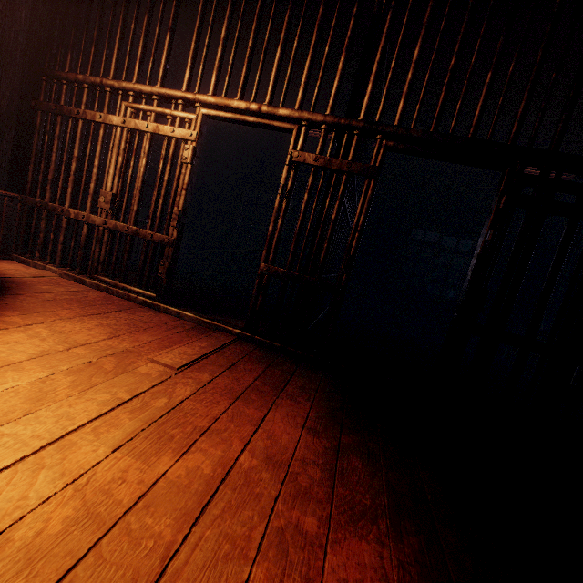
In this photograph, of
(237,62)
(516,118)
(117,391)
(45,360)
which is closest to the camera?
(117,391)

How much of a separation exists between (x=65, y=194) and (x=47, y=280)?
5.54 feet

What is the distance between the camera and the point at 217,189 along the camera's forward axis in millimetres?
7426

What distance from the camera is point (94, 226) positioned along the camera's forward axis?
4930 millimetres

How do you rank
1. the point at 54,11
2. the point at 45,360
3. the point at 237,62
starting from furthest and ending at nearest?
the point at 237,62
the point at 54,11
the point at 45,360

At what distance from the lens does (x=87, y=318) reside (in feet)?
8.71

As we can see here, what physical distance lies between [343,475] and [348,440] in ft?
1.11

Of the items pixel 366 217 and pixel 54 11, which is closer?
pixel 366 217

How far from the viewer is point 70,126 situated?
3.62 meters

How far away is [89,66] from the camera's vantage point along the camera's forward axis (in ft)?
11.4

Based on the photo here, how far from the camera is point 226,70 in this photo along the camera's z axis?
17.5 feet

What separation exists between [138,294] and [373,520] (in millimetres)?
3309

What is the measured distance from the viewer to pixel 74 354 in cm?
199

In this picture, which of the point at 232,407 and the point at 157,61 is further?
the point at 157,61

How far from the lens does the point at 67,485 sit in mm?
1085

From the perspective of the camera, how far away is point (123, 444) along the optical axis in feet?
4.42

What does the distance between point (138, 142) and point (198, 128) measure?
0.82 metres

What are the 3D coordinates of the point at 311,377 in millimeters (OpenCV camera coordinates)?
(180, 791, 2680)

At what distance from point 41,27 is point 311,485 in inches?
222

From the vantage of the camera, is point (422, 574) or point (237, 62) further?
point (237, 62)

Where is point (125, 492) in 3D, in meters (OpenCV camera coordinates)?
(-0.64, 0.77, 1.12)

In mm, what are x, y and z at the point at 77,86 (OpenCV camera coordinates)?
(-2614, -2502, 3566)

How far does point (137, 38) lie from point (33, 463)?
20.3 feet
